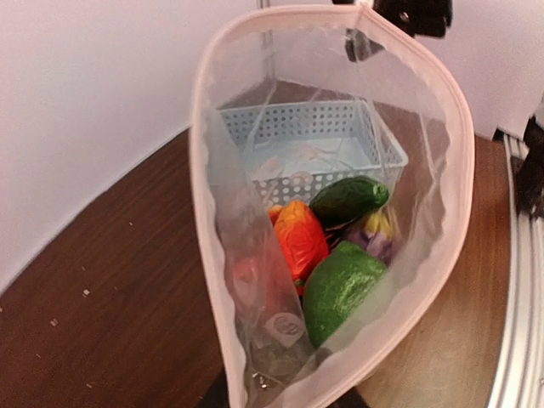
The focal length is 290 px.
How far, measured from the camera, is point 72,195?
463mm

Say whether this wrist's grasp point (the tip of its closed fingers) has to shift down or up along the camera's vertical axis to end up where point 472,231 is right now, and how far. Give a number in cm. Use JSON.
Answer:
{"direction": "up", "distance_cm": 2.4}

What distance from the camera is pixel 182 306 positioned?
33.0 cm

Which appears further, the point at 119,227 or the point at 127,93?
the point at 127,93

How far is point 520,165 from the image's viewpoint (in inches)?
18.93

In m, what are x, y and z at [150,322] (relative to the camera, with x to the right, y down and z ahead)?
(-0.162, 0.137, 0.315)

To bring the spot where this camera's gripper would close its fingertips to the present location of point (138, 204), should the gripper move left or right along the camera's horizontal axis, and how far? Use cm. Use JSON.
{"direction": "left", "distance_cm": 25.2}

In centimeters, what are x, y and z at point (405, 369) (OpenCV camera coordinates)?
(13.7, 17.0, 25.9)

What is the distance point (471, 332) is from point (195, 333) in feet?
1.097

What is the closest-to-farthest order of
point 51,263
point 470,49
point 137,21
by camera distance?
point 51,263 < point 137,21 < point 470,49

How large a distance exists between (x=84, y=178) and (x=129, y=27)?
0.313 m

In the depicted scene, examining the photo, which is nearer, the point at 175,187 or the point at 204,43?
the point at 175,187

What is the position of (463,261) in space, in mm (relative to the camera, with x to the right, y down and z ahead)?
(261, 69, 345)

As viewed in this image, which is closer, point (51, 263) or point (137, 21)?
point (51, 263)

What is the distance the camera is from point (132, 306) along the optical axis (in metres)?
0.331

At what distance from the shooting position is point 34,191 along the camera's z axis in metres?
0.388

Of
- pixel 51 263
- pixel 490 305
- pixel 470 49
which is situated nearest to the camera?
pixel 490 305

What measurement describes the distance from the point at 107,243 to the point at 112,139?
0.232 metres

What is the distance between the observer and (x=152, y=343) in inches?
11.64

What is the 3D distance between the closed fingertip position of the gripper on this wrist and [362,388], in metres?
0.222

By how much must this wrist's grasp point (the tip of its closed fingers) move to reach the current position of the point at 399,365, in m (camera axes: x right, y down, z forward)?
(0.130, 0.113, 0.171)

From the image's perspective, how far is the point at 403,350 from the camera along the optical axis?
0.275 meters

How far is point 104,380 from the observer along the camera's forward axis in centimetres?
25.9

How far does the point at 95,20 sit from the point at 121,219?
0.374 meters

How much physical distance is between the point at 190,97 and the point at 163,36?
17.4 centimetres

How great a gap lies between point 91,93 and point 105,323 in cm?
40.6

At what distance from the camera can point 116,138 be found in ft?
1.685
